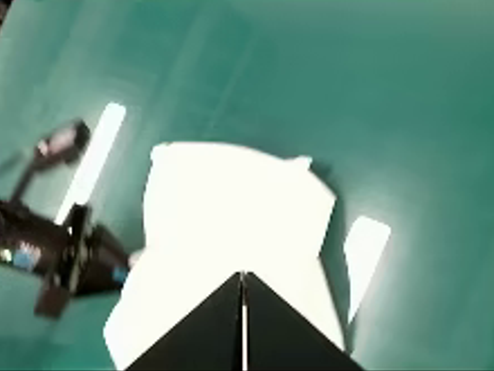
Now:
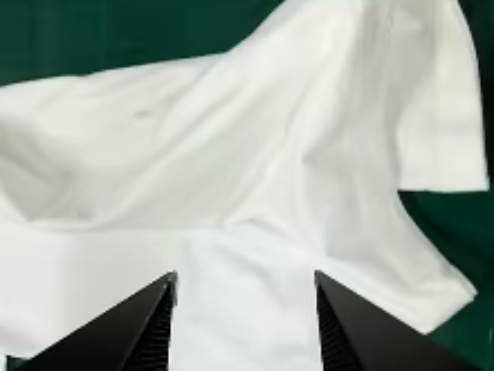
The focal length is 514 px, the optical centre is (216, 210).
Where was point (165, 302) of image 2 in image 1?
on the gripper
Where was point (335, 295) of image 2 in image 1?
on the gripper
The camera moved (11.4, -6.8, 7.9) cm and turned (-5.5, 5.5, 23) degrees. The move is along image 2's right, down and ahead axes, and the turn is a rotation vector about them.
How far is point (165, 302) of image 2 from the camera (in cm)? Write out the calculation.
Match in image 1: it moves with the camera, so can't triangulate
Estimated depth ≈ 14.8 cm
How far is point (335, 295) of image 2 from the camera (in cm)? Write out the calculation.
Match in image 1: it moves with the camera, so can't triangulate
Estimated depth ≈ 14.6 cm
